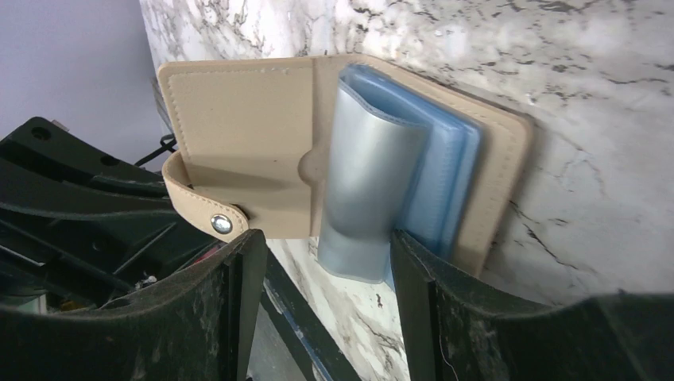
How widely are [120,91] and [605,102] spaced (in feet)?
2.39

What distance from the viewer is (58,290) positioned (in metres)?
0.18

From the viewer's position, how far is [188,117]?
0.14m

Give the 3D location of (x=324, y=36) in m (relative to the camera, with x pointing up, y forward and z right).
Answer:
(0.075, 0.165, -0.007)

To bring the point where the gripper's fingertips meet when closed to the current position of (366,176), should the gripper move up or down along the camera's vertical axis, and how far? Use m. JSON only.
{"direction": "up", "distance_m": 0.025}

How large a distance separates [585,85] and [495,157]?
0.093 ft

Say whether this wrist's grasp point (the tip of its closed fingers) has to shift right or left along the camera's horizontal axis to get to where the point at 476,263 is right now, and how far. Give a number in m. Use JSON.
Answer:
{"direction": "right", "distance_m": 0.054}

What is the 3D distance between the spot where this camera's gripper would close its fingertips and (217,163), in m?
0.06

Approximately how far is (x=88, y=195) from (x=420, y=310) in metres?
0.16

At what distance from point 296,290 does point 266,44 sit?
210 millimetres

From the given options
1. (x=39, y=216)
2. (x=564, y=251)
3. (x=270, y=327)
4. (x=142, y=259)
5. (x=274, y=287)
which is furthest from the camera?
(x=270, y=327)

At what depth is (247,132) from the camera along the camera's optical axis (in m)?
0.14

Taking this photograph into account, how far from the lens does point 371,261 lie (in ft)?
0.51

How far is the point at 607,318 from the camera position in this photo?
0.03 meters

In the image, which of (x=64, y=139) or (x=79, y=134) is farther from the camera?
(x=79, y=134)

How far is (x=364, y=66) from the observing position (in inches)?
5.26

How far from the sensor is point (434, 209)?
0.12m

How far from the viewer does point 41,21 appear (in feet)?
1.67

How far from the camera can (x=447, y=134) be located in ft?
0.34

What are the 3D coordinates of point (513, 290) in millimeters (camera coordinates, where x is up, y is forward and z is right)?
(-34, 119, 61)

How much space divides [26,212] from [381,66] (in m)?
0.17

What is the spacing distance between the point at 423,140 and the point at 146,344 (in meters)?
0.09

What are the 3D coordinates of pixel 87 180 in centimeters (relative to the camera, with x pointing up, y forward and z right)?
(0.6, 17.6, -13.0)

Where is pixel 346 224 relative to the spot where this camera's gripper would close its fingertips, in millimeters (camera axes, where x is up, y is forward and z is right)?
(6, -8, 8)

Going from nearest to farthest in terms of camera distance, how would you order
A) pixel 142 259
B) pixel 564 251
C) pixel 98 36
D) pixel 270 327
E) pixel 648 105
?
1. pixel 648 105
2. pixel 564 251
3. pixel 142 259
4. pixel 270 327
5. pixel 98 36

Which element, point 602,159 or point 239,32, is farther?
point 239,32
